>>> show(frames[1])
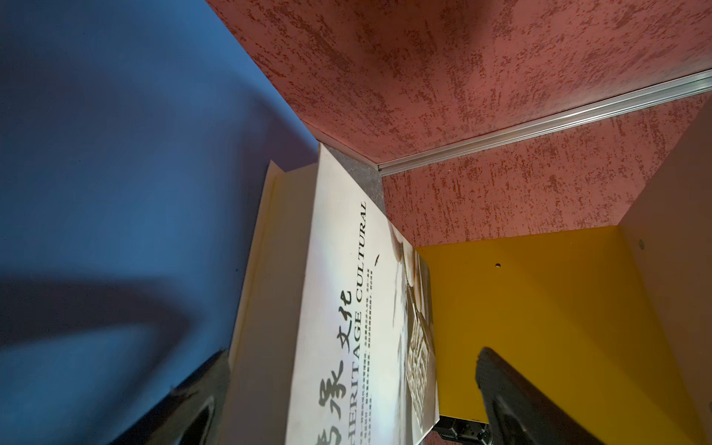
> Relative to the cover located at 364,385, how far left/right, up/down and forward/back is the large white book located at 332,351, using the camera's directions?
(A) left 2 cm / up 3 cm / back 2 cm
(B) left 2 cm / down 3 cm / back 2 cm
A
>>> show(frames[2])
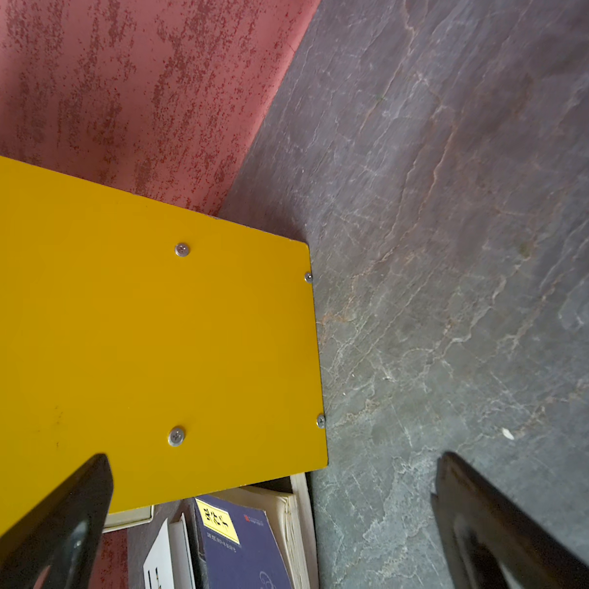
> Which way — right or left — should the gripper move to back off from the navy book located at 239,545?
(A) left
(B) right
B
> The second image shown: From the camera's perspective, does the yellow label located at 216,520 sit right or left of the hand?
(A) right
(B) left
B
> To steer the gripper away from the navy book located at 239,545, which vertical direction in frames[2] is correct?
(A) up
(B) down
A
